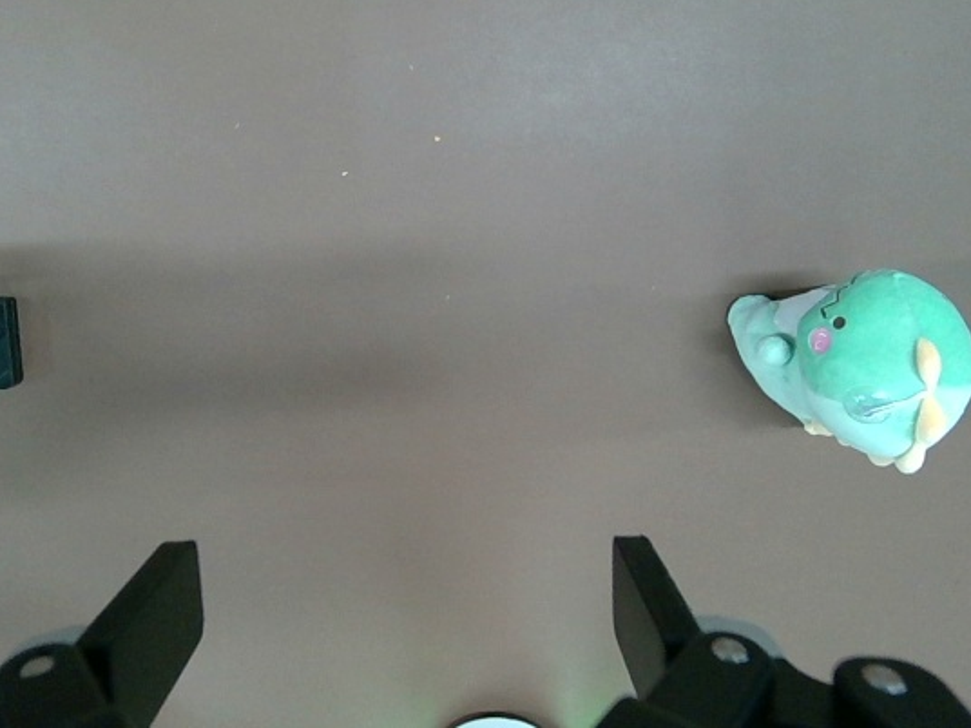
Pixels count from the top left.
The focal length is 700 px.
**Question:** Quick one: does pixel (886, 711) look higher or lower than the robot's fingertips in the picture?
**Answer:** lower

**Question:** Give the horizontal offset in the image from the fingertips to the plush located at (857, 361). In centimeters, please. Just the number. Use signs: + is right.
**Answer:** 26.9

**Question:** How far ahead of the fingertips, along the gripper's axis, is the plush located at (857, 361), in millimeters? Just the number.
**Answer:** 275

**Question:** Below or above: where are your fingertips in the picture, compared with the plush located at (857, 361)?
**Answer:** below

